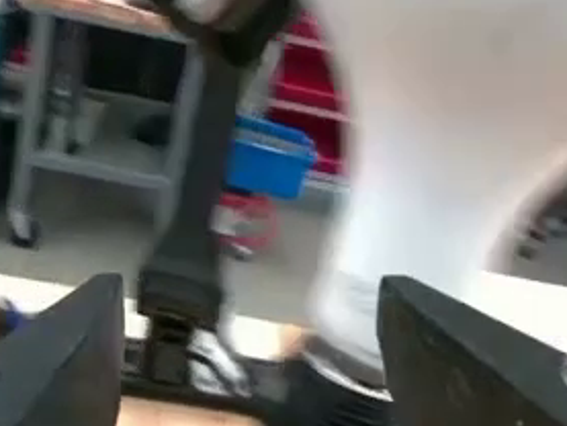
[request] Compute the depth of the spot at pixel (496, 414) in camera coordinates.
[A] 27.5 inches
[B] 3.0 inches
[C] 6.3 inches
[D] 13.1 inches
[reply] B
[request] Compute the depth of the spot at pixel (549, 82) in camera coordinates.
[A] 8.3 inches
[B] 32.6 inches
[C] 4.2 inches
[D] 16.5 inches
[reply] C
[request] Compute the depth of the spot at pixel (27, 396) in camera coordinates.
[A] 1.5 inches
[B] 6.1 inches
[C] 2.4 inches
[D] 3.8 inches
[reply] C
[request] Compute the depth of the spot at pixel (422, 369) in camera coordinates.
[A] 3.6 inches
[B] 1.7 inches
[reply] A
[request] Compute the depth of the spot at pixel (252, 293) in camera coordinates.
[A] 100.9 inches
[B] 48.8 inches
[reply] A
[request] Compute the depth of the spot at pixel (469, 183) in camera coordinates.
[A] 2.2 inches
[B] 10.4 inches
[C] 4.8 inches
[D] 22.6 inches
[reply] C
